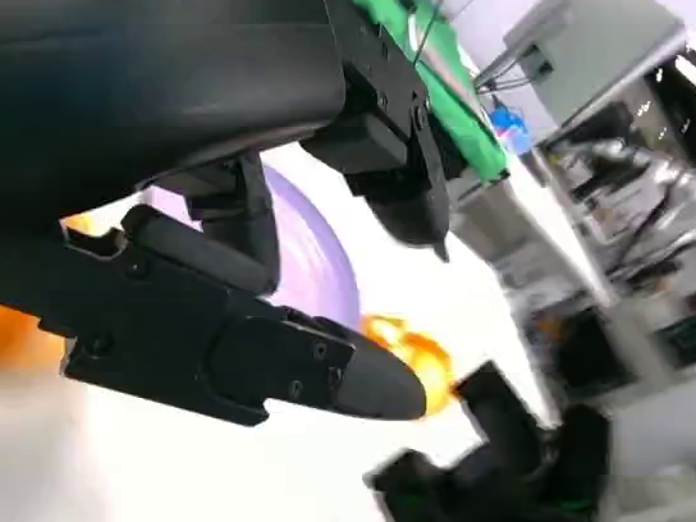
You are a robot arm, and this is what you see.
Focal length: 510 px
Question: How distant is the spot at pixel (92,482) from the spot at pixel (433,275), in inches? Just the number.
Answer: 20.3

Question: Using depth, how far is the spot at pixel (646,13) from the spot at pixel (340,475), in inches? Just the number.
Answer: 55.8

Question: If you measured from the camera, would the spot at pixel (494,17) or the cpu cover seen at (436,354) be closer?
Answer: Not in frame

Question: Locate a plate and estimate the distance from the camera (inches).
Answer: (321,256), 17.9 inches

